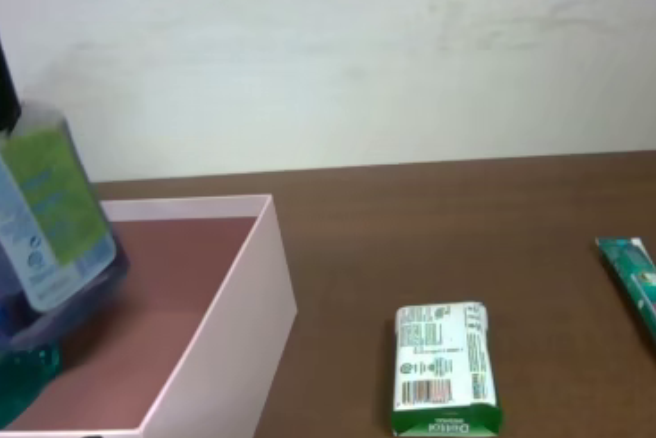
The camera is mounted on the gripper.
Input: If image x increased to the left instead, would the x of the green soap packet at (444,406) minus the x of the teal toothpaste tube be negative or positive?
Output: Positive
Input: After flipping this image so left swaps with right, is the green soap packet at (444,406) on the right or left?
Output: Left
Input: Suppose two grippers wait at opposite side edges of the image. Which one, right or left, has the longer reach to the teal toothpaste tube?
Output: Left
